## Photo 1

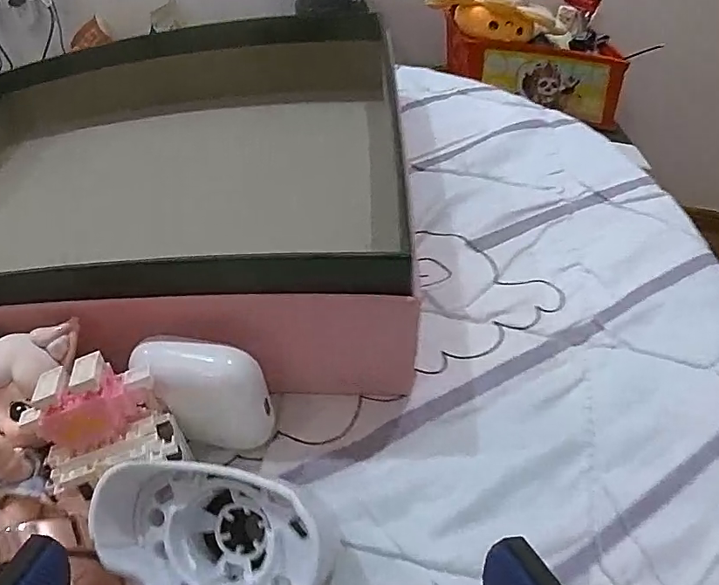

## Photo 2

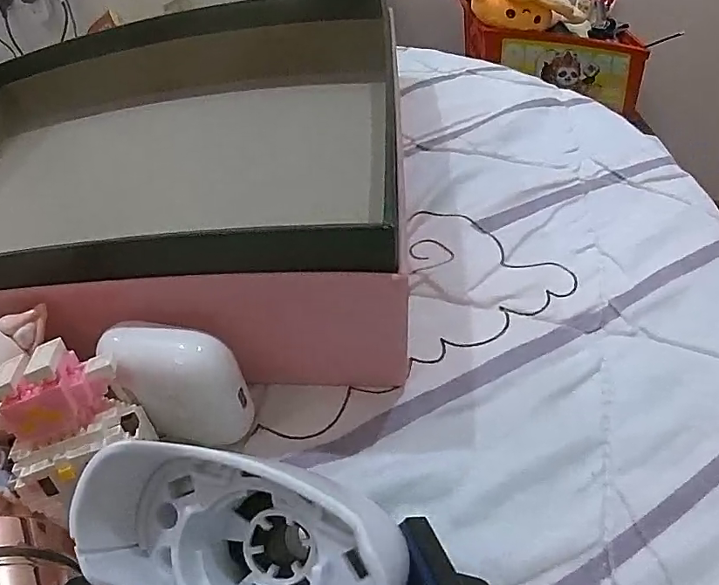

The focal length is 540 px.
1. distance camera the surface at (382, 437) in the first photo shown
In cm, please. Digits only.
16.8
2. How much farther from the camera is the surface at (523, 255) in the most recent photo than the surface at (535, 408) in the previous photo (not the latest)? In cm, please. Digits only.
2.8
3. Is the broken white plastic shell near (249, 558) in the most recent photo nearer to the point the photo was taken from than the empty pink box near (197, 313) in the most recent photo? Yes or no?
yes
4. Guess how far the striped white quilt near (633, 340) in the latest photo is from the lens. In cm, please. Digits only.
17.2
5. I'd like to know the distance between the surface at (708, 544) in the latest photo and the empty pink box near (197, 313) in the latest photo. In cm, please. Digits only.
16.3
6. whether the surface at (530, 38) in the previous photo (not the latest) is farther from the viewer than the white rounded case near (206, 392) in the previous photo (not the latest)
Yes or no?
yes
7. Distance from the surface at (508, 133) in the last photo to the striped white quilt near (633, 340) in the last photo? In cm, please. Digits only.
13.4
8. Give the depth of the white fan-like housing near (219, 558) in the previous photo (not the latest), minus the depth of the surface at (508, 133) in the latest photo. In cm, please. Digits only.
-14.5
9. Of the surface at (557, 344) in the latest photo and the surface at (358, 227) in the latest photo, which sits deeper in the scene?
surface at (557, 344) in the latest photo
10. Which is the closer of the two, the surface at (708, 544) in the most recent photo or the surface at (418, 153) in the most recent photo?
surface at (708, 544) in the most recent photo
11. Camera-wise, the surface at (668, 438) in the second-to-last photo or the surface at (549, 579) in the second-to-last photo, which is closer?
surface at (549, 579) in the second-to-last photo
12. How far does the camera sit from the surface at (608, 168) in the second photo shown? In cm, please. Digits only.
24.4
